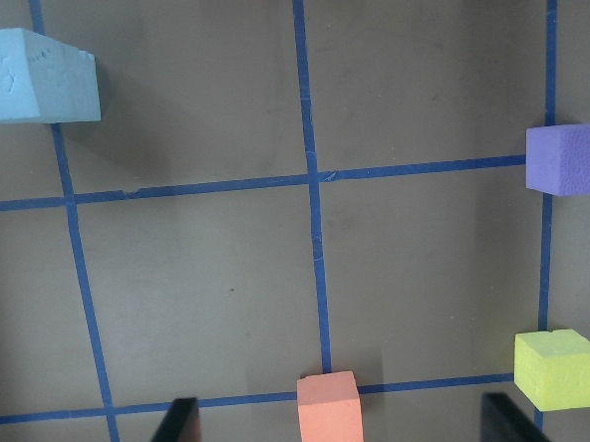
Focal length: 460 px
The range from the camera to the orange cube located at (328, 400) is 0.453 m.
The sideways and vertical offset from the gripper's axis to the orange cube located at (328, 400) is 0.012 m right and 0.132 m down.
